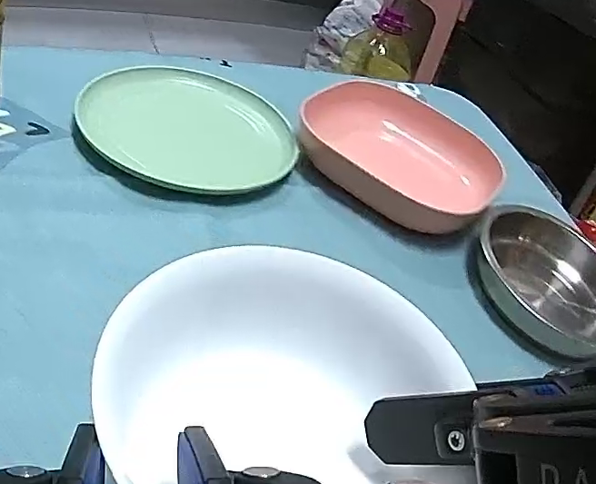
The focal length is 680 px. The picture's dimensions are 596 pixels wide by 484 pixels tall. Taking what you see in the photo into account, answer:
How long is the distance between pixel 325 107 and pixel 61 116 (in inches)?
7.39

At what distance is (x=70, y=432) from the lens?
0.849 ft

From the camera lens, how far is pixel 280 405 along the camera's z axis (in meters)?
0.19

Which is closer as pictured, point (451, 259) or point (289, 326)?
point (289, 326)

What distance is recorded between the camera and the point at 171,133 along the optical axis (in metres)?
0.44

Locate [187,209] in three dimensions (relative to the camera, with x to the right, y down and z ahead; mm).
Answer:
(-63, -19, 390)

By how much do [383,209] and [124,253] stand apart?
0.17 metres

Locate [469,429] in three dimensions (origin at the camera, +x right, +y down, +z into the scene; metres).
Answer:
(0.042, 0.043, 0.156)

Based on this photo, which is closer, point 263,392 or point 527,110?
point 263,392

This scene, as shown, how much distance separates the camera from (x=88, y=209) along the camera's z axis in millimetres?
364

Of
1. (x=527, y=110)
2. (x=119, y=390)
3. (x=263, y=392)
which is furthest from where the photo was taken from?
(x=527, y=110)

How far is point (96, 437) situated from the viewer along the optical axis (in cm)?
13.1

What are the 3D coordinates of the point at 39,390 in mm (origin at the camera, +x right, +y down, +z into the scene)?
(-108, 63, 268)

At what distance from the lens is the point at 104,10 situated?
175.0cm

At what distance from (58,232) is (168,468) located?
216mm

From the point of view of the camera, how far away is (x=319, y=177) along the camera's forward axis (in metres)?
0.46

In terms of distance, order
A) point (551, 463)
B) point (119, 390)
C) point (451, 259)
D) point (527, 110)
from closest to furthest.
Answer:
point (551, 463) → point (119, 390) → point (451, 259) → point (527, 110)

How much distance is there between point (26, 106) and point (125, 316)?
312 millimetres

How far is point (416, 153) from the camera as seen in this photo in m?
0.52

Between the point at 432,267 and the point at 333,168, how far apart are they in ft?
0.29

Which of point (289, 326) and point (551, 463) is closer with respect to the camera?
point (551, 463)

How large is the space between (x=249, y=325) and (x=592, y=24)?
108.7cm

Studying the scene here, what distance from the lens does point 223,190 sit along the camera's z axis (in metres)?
0.39
